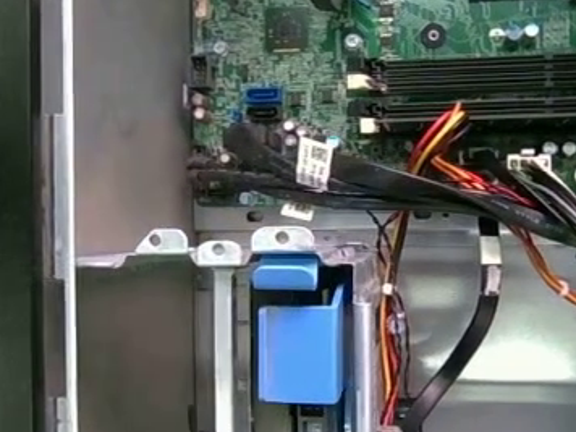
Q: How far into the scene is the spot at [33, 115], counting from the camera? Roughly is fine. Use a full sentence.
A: The spot at [33, 115] is at a depth of 0.17 m.
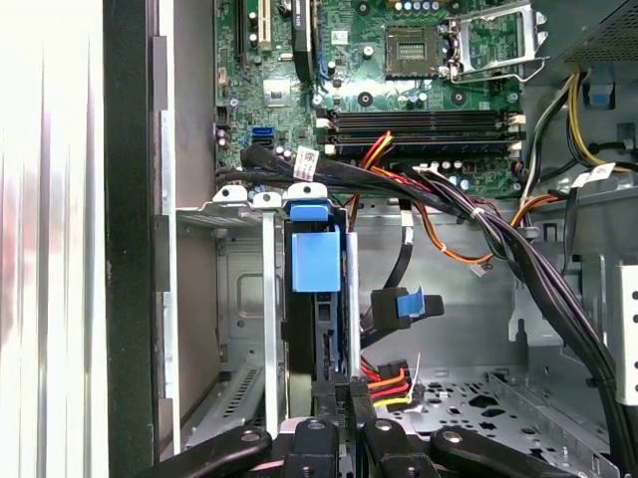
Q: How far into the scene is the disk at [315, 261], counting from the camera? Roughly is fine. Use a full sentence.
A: The disk at [315, 261] is at a depth of 0.17 m.
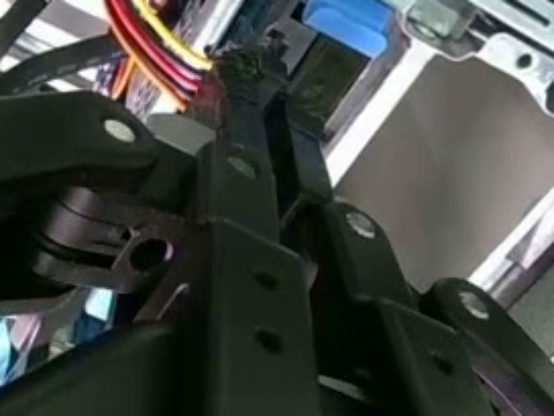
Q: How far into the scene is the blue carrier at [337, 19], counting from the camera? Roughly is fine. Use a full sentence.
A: The blue carrier at [337, 19] is at a depth of 0.15 m.
